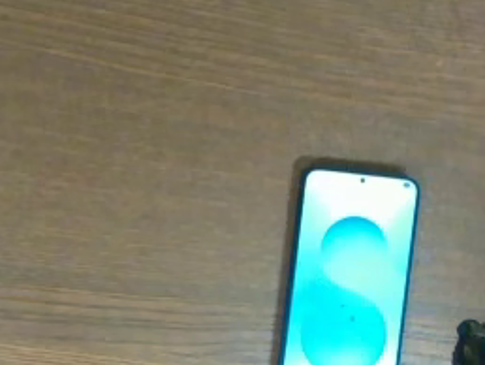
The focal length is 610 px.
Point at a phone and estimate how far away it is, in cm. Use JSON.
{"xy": [356, 207], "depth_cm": 38.2}
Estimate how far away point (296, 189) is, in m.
0.39
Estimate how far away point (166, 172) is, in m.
0.38
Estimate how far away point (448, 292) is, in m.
0.40
